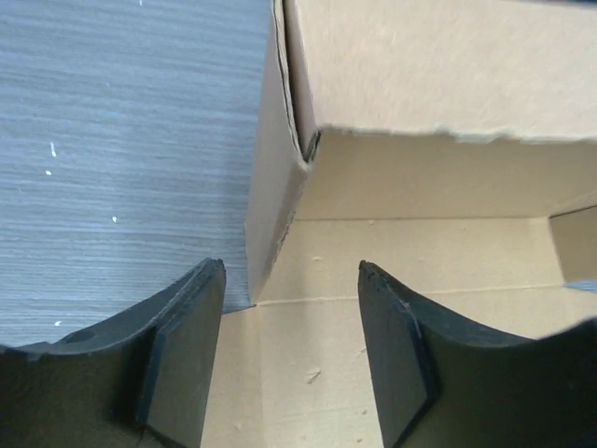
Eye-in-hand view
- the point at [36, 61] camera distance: 11 in.
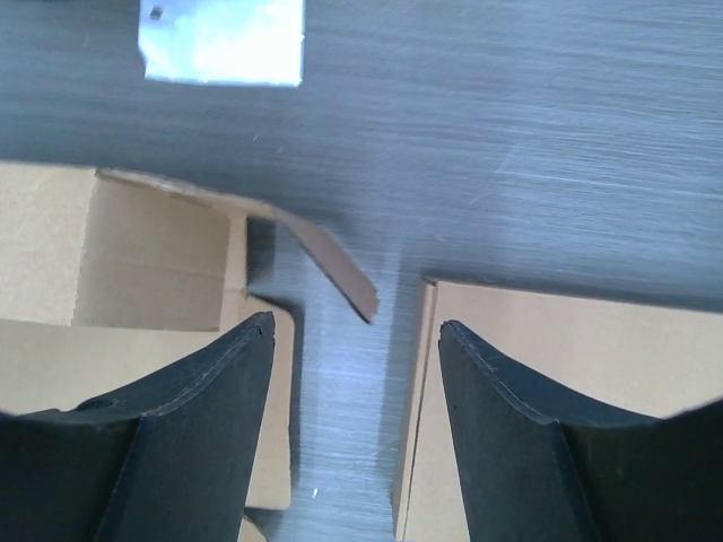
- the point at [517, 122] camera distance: 13 in.
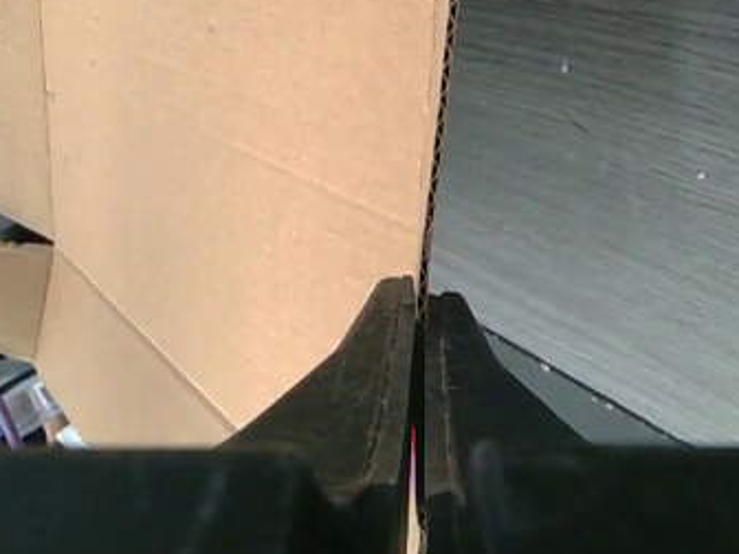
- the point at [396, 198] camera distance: 7 in.
